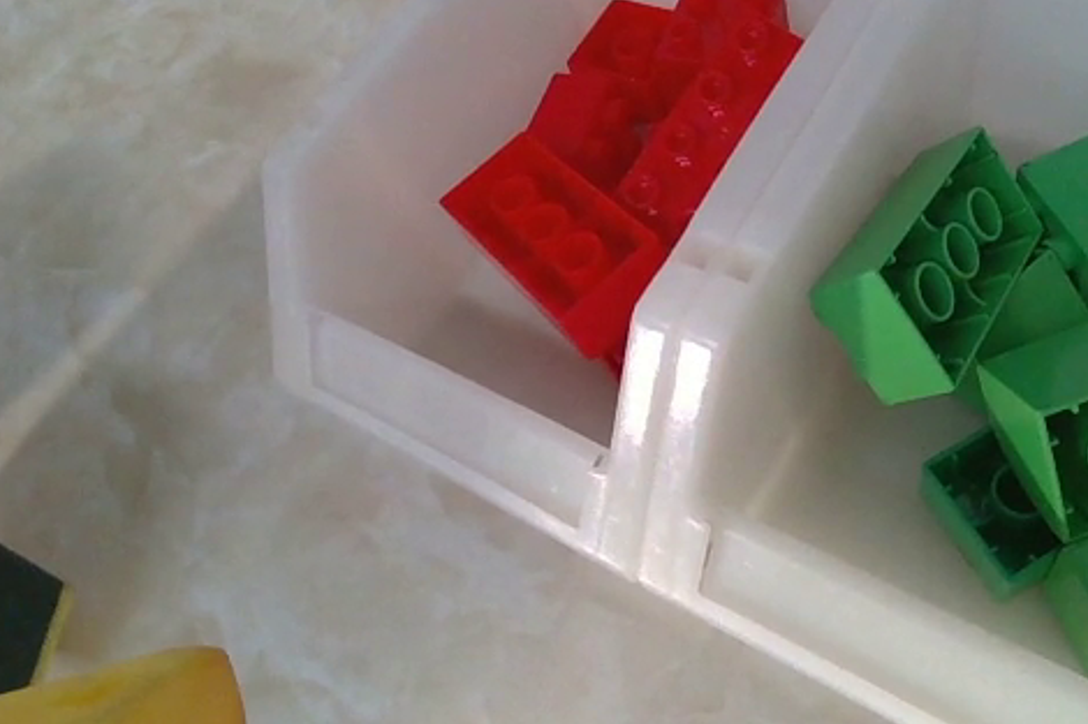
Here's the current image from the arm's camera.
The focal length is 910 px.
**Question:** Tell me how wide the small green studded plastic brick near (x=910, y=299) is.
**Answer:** 3.5 centimeters

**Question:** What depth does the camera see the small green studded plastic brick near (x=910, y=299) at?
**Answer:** 18.9 centimeters

